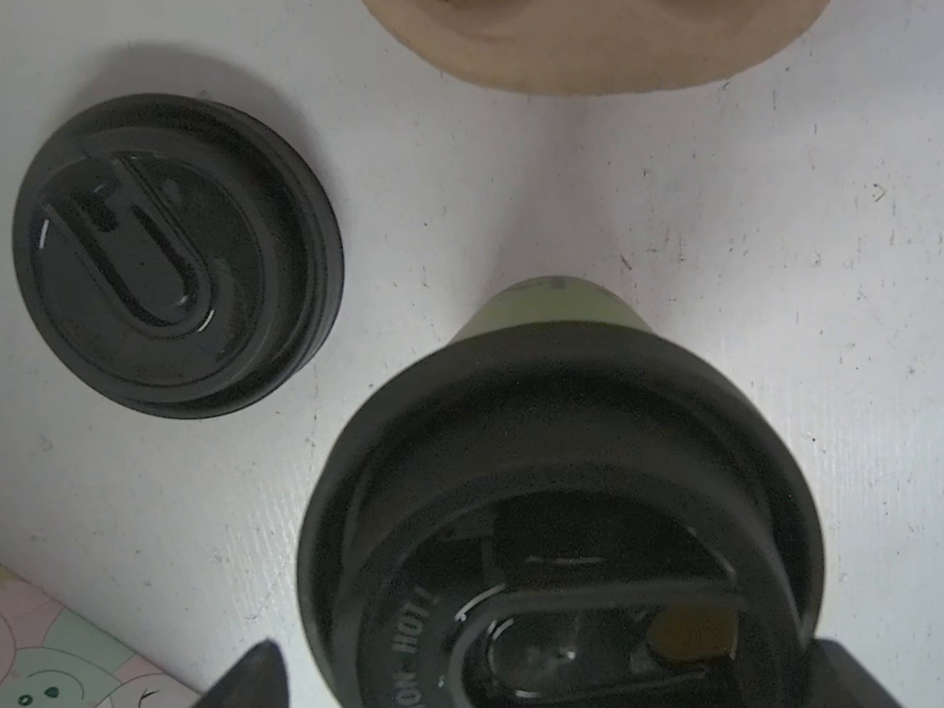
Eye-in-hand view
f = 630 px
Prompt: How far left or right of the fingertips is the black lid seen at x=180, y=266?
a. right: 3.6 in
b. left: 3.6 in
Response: b. left: 3.6 in

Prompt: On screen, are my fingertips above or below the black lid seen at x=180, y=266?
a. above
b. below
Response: b. below

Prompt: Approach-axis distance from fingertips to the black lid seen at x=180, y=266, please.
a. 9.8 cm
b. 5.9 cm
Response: a. 9.8 cm

